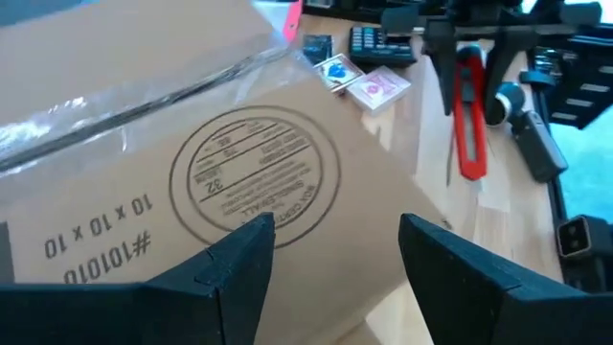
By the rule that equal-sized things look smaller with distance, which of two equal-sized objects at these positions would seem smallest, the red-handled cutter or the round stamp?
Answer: the red-handled cutter
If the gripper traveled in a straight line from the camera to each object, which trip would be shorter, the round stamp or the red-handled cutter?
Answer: the round stamp
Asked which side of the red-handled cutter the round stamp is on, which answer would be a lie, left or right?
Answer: right
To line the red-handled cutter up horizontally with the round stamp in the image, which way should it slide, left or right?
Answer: left
